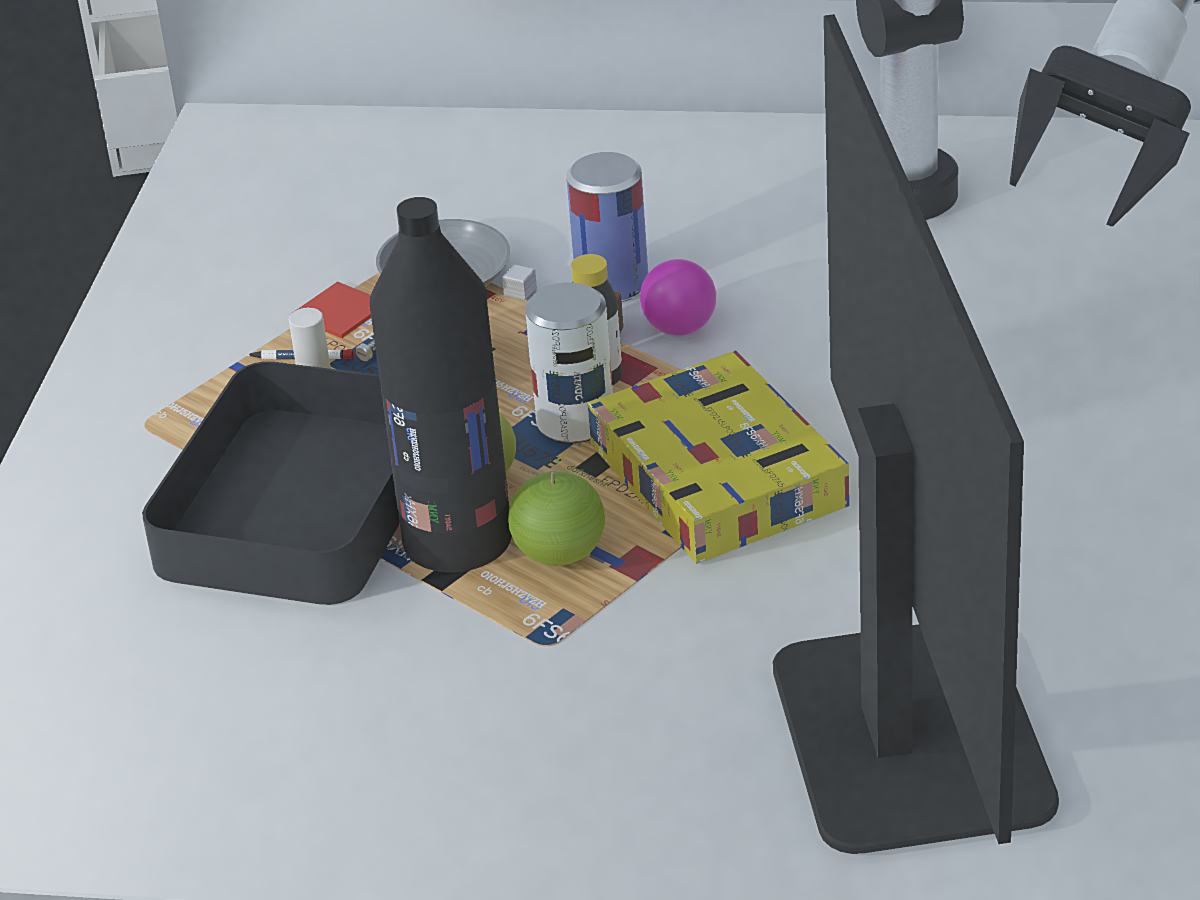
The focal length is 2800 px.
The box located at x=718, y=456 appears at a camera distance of 2.2 m.
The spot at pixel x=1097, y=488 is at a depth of 2.2 m.
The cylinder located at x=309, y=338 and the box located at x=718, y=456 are 0.4 m apart.
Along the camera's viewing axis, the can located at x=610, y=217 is 2.4 m out.
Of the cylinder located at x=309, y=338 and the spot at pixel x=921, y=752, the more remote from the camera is the cylinder located at x=309, y=338.
